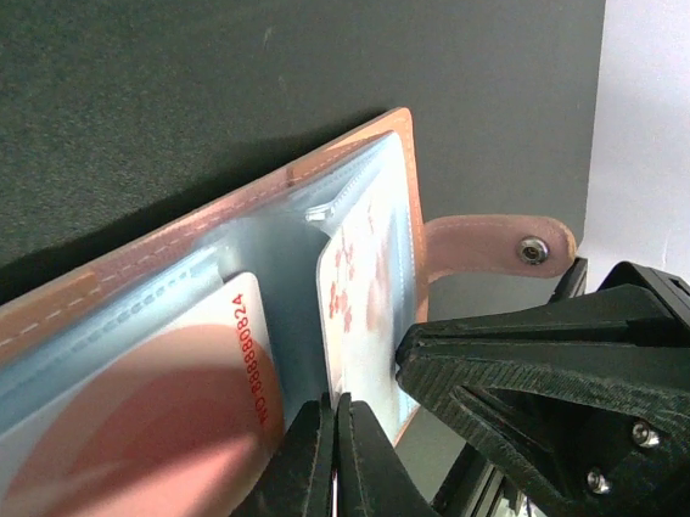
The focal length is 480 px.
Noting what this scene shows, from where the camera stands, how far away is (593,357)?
0.416 feet

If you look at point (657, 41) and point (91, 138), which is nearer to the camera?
point (91, 138)

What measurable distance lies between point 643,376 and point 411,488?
9.0cm

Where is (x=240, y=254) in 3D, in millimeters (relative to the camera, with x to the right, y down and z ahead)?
(-17, -1, 79)

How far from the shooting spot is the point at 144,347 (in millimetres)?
61

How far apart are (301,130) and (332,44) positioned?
0.077ft

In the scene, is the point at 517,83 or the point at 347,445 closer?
the point at 347,445

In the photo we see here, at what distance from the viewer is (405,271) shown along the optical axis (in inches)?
5.50

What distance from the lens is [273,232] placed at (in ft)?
0.27

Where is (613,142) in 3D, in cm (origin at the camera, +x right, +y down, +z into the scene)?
(33.6, -14.4, 60.1)

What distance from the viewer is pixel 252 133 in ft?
0.30

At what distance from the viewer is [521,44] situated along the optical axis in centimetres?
24.6

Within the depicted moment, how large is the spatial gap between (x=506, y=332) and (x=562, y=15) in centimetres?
28.3

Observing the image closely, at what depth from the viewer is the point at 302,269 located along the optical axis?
0.288 ft

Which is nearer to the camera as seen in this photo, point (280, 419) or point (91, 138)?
point (91, 138)

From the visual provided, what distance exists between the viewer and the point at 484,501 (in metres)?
0.29

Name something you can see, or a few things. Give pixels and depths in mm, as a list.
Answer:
- red disc (173,415): 67 mm
